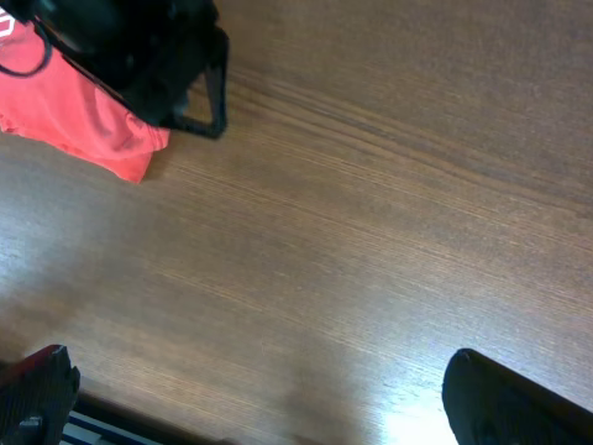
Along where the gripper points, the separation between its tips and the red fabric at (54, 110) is 11.0 inches.
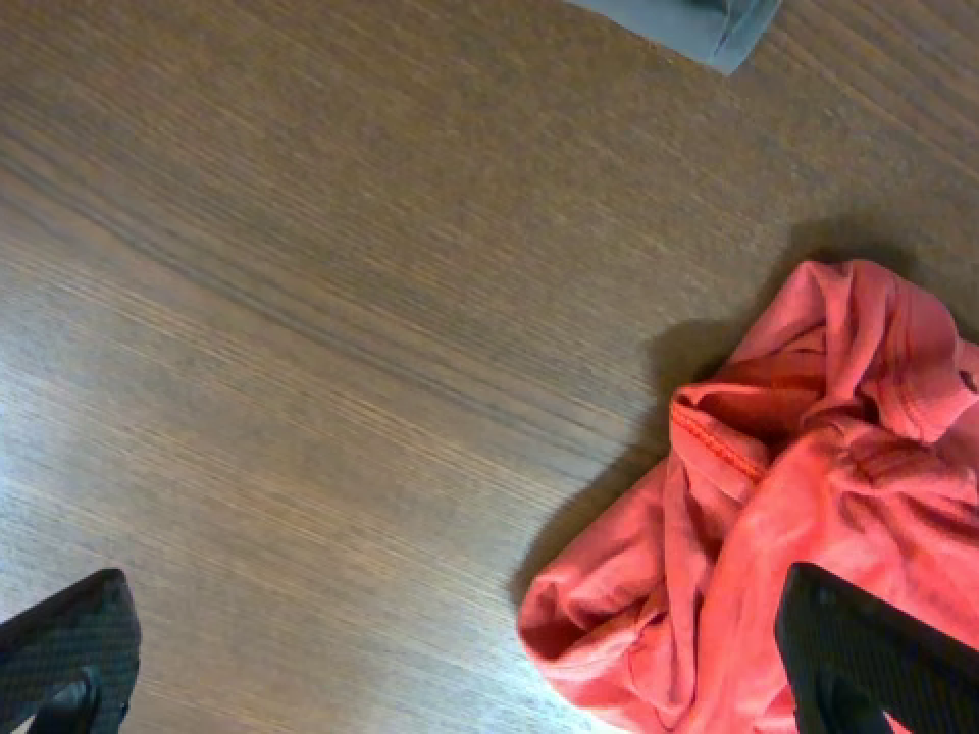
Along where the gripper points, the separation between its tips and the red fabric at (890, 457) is 4.6 inches.
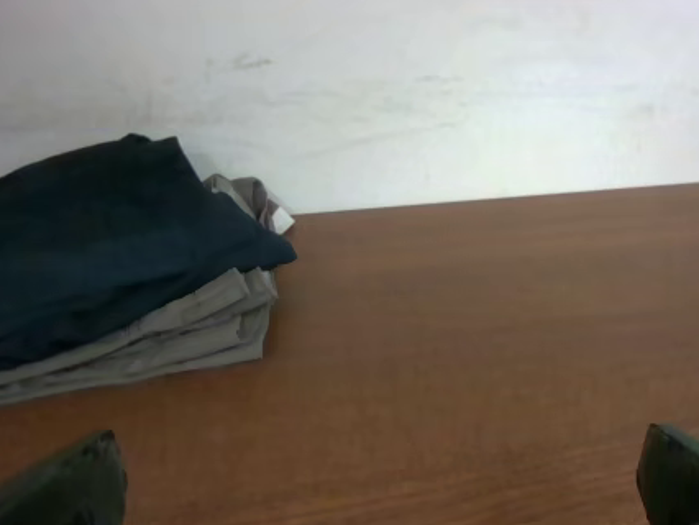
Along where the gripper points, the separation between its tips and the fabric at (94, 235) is 13.4 inches.
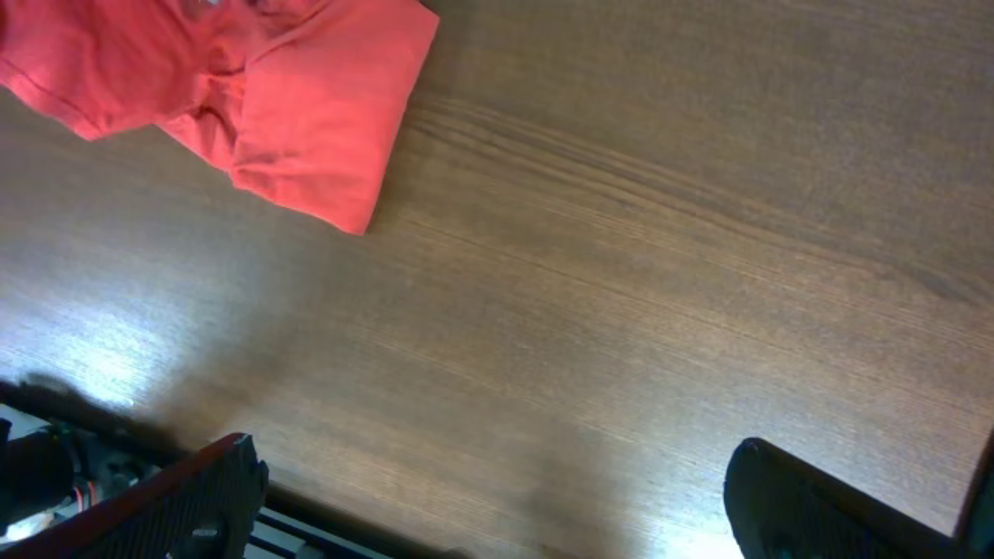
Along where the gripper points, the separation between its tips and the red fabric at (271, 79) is 13.0 inches.
